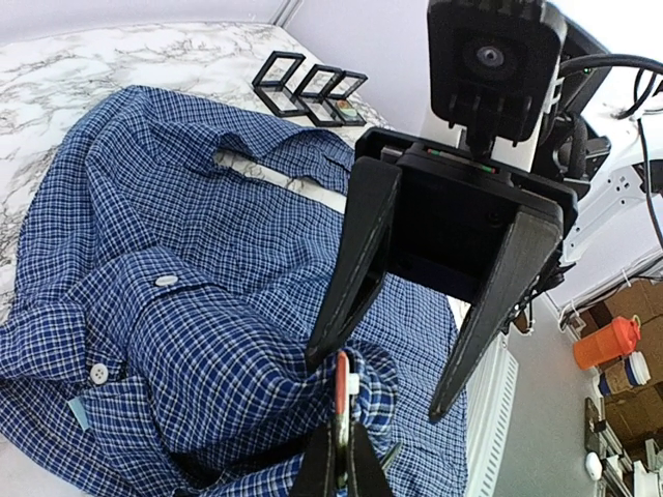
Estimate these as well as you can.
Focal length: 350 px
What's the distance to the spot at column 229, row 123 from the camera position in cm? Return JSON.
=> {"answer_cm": 40.9}
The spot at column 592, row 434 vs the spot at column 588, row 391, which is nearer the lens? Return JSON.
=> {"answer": "spot at column 592, row 434"}
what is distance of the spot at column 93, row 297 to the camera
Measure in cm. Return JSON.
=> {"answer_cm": 17.7}
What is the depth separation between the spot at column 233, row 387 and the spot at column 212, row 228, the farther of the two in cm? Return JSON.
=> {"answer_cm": 18.3}
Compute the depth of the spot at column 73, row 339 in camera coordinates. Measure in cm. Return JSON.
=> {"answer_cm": 15.7}
